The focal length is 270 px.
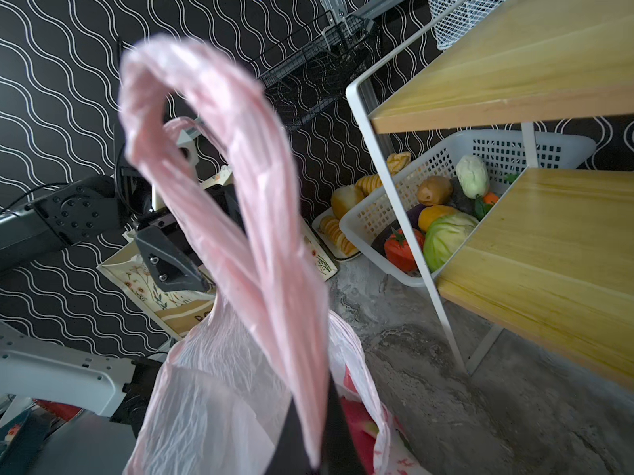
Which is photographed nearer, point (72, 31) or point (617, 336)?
point (617, 336)

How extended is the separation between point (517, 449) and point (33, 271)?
34.64 inches

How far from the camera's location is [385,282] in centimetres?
52.5

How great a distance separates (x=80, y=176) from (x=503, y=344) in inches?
31.91

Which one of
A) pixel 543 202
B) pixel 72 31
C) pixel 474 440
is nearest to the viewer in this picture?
pixel 543 202

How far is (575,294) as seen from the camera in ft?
0.68

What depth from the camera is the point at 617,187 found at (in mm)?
250

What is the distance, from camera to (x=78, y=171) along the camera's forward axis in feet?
1.79

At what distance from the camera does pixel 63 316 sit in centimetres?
61.6

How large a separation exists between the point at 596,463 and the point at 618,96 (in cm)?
33.0

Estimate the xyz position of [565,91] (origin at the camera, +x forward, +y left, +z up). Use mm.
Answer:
(100, -94, 52)

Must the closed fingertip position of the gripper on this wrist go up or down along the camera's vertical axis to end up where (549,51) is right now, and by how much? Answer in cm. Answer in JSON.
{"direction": "up", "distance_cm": 13.2}

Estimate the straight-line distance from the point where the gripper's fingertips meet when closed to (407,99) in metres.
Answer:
0.17

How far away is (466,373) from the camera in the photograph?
34.7 centimetres

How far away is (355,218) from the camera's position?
0.57m

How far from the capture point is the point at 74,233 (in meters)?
0.30

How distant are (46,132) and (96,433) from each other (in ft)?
2.03

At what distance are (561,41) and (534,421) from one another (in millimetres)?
339

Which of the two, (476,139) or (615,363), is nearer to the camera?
(615,363)

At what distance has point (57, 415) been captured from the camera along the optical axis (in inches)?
26.66

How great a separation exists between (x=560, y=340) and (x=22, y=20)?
2.793 feet

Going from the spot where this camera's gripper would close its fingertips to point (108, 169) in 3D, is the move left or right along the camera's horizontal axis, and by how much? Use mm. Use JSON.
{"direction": "left", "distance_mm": 450}

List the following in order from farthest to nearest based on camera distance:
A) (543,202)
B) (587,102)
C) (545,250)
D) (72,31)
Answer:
(72,31) > (543,202) > (545,250) > (587,102)

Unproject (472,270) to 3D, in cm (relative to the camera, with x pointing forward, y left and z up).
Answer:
(26.4, -15.3, -3.0)

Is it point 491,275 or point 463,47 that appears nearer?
point 463,47

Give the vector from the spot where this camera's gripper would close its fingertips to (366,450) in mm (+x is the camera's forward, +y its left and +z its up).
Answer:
(152, -47, -134)

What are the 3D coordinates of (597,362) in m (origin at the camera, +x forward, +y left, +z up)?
(0.175, -0.181, -0.075)
